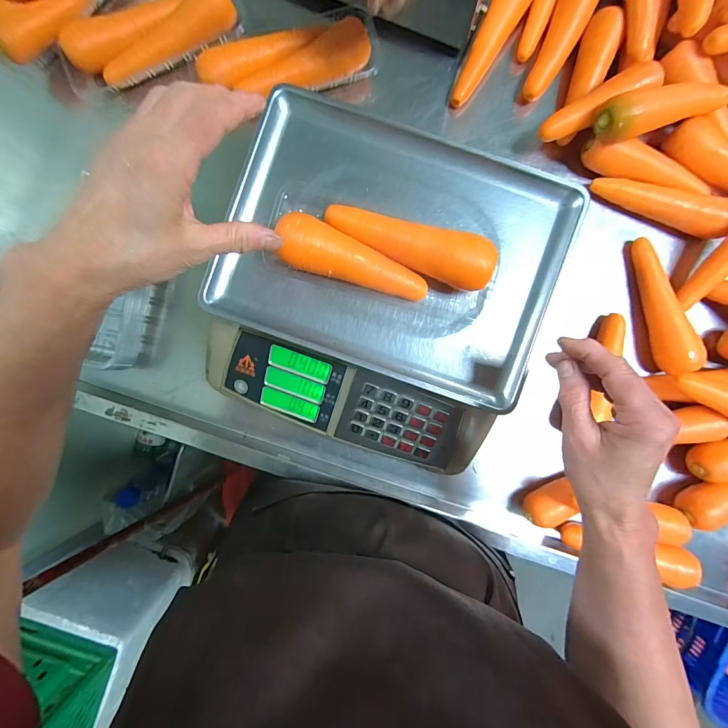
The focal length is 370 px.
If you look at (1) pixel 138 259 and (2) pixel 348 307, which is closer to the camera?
(1) pixel 138 259

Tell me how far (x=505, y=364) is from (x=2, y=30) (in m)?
0.711

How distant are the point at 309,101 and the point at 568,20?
0.352 meters

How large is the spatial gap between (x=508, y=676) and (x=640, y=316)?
0.457 m

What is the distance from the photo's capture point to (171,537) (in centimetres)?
102.5

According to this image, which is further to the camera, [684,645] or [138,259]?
[684,645]

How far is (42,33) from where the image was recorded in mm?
472

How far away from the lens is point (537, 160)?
1.614 ft

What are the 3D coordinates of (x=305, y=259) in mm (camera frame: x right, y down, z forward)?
(-54, -97, 345)

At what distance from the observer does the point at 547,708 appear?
0.181 metres

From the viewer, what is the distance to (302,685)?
16.4cm

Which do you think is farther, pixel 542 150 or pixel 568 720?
pixel 542 150

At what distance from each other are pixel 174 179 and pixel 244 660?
24.2 centimetres

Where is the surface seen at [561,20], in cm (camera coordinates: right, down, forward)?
(24.4, -42.4, 46.0)

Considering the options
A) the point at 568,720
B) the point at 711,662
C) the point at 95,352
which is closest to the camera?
the point at 568,720

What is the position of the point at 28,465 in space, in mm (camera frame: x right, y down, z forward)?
(-205, 62, 228)

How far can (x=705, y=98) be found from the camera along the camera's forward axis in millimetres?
423

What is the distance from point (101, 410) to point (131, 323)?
0.369 feet

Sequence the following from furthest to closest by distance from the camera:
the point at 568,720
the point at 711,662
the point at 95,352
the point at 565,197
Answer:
the point at 711,662, the point at 95,352, the point at 565,197, the point at 568,720

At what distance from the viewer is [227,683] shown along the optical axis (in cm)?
15.5

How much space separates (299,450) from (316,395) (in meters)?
0.098

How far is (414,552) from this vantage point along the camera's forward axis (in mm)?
331

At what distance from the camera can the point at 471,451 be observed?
443mm
